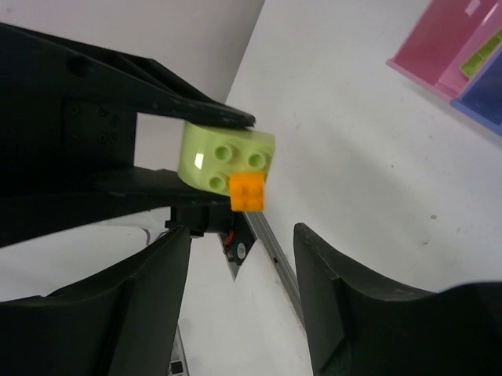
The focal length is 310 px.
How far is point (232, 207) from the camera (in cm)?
15.2
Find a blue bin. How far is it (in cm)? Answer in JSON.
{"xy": [480, 101], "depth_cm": 22.5}
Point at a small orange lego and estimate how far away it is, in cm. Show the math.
Pixel: (246, 184)
Endpoints: (246, 172), (246, 211)
Apparent span = 211 − 172 = 39 px
Physical span ≈ 1.9 cm
Distance from the camera = focal length × physical span ÷ apparent span = 310 × 1.9 ÷ 39 = 15.1 cm
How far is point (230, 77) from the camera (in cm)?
78.0
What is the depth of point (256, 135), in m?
0.153
